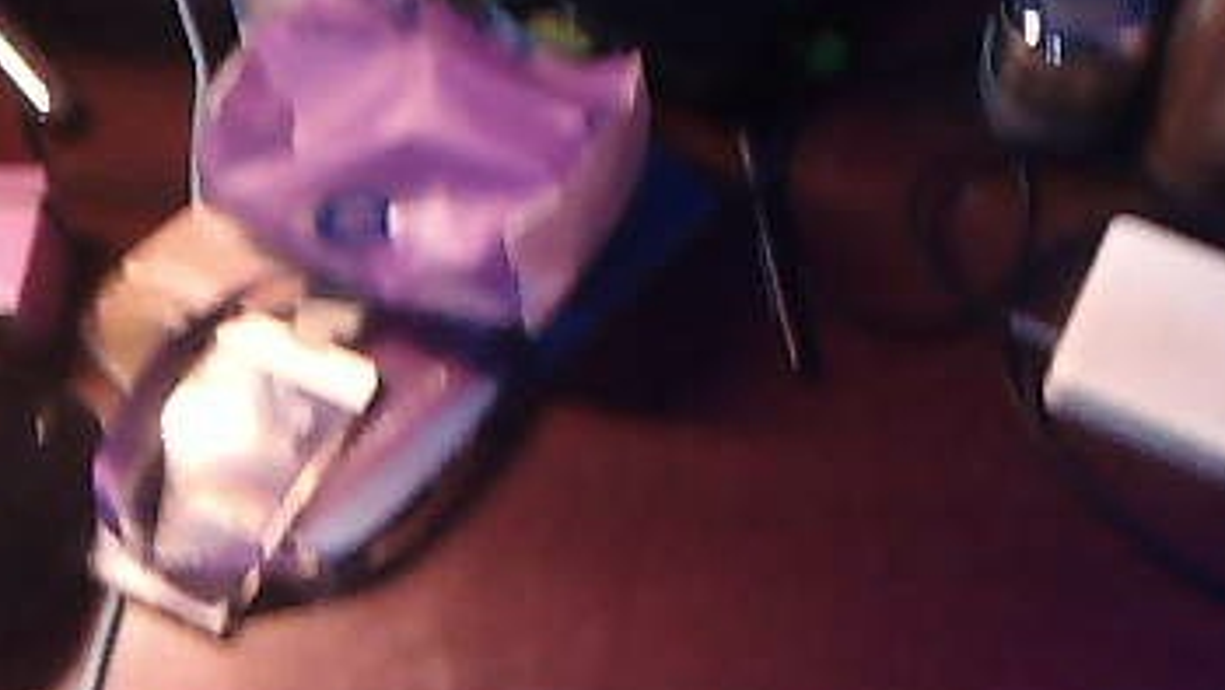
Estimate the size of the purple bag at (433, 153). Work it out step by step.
Actual size ≈ 14.7 cm
Edge pixels: (220, 80), (617, 217)
Size in the image = √((617 − 220)² + (217 − 80)²) = 420 px
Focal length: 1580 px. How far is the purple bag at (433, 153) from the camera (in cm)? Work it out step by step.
Distance from the camera = focal length × actual size / size in the image = 1580 × 14.7 / 420 = 55.3 cm
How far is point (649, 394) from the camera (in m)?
0.594
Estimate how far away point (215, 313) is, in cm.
58.6
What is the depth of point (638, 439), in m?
0.584
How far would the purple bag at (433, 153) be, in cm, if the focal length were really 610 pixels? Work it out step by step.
Distance from the camera = focal length × actual size / size in the image = 610 × 14.7 / 420 = 21.4 cm
